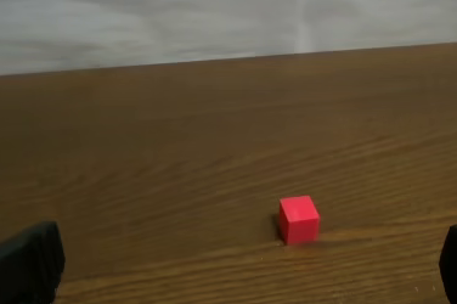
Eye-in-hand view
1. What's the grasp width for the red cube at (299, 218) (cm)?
Approx. 3.1 cm.
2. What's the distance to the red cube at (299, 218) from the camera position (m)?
Approx. 0.312 m.
